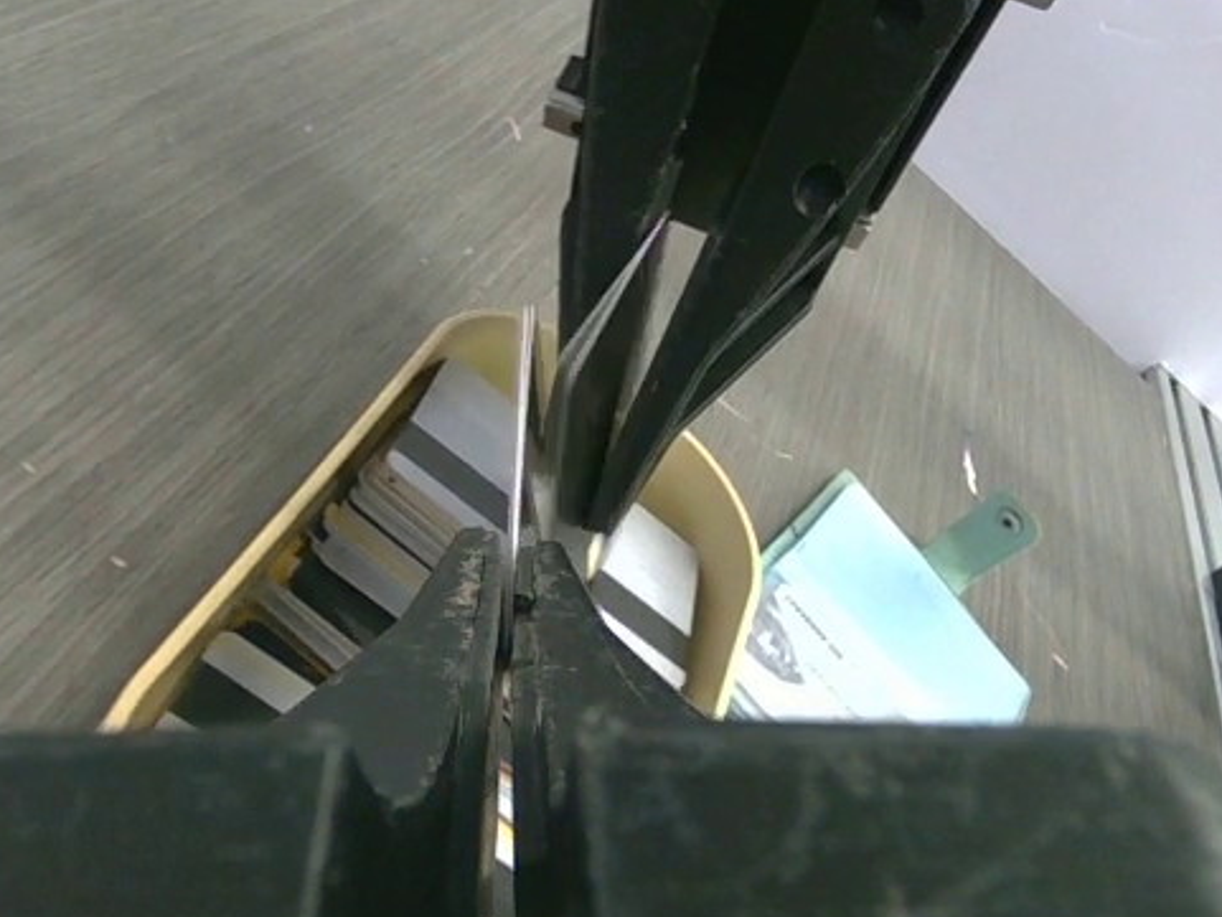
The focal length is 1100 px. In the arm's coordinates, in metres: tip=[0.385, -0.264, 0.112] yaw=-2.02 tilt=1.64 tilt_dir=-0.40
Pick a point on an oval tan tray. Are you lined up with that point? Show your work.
Oval tan tray: pixel (689, 491)
Where the gripper would land, going straight down: (243, 831)
Offset right in the picture ~ 0.090 m
Offset up in the picture ~ 0.100 m
Picture right, in the arm's axes = (cos(yaw), sin(yaw)) = (cos(-2.02), sin(-2.02)) = (-0.434, -0.901)
Picture up, in the arm's axes = (-sin(yaw), cos(yaw)) = (0.901, -0.434)
Move = offset right * picture right + offset up * picture up = 0.090 * (-0.434, -0.901) + 0.100 * (0.901, -0.434) = (0.051, -0.124) m
New position = tip + move = (0.385, -0.264) + (0.051, -0.124) = (0.436, -0.388) m
Distance to move = sqrt(0.051**2 + (-0.124)**2) = 0.134 m
Lined up (within 0.02 m)? 0.134 >= 0.02, so no
